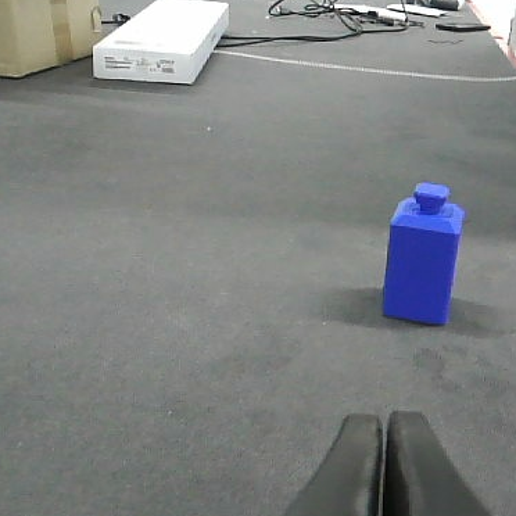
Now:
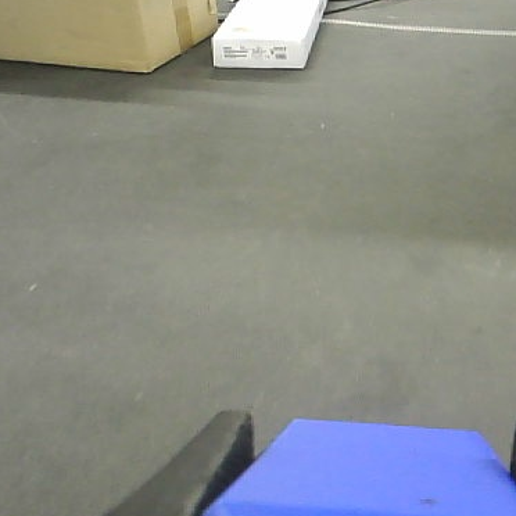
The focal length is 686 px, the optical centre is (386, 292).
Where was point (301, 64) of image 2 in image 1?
[190, 80]
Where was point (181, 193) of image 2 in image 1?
[39, 175]
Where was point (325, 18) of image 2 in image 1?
[217, 49]
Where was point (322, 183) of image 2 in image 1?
[204, 173]
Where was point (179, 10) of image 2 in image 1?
[59, 24]
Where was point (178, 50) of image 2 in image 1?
[54, 62]
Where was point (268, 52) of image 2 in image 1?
[154, 64]
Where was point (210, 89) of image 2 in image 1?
[86, 94]
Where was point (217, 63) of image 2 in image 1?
[97, 73]
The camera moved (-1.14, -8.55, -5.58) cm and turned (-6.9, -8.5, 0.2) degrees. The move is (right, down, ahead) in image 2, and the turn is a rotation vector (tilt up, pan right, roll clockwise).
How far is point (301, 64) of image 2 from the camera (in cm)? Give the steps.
Match in image 1: (190, 80)
Lens distortion: small
Without the rotation = (190, 80) rotated by (6.9, 8.5, -0.2) degrees = (289, -6)
Shift in y = -6 - 64 = -70 px
Pixels from centre = -6 - 292 = -298 px
Depth = (focal length × move down - pixels from centre × move ahead) / shift = (686 × (-8.55) - (-298) × (-5.58)) / (-70) = (-5865.3 - 1662.84) / (-70) = -7528.14 / (-70) = 107.5 cm
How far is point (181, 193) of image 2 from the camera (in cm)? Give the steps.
Match in image 1: (39, 175)
Lens distortion: small
Without the rotation = (39, 175) rotated by (6.9, 8.5, -0.2) degrees = (151, 99)
Shift in y = 99 - 193 = -94 px
Pixels from centre = 99 - 292 = -193 px
Depth = (focal length × move down - pixels from centre × move ahead) / shift = (686 × (-8.55) - (-193) × (-5.58)) / (-94) = (-5865.3 - 1076.94) / (-94) = -6942.24 / (-94) = 73.9 cm
